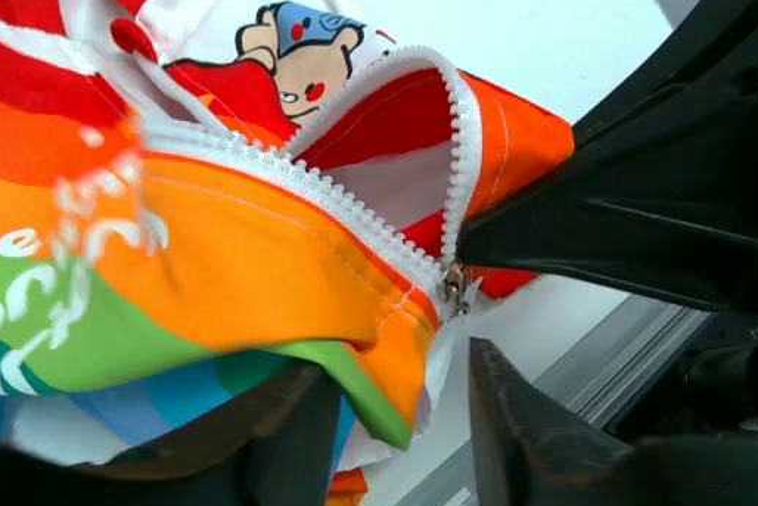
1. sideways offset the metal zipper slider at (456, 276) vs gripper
Should be 0.6 inches to the right.
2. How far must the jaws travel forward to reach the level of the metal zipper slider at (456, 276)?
Approximately 1.0 inches.
